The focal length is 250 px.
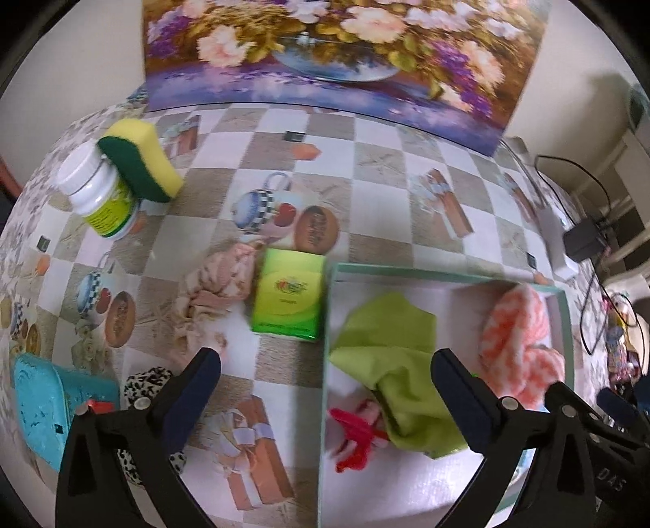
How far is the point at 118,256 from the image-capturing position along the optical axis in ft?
0.62

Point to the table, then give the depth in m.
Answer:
(366, 171), 0.251 m

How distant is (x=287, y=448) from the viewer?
0.504 ft

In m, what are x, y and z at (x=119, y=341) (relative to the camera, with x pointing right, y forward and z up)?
(-0.183, 0.163, -0.056)

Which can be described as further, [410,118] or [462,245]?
[410,118]

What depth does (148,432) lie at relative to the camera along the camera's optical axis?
0.162ft

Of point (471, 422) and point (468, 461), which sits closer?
point (471, 422)

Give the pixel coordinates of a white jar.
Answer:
(98, 195)

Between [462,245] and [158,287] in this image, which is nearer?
[158,287]

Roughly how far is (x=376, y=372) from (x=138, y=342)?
19.4 cm

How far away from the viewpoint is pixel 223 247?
0.20 m

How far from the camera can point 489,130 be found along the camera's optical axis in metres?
0.28

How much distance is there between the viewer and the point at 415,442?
13.8cm

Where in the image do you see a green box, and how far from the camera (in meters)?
[289,297], 0.172 meters

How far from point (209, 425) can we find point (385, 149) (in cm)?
33.8

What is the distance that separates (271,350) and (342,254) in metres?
0.10

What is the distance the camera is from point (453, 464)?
0.499 feet

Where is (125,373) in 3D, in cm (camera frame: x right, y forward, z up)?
(-17.2, 15.4, -8.2)

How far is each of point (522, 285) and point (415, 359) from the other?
121mm

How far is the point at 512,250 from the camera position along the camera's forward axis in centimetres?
24.2
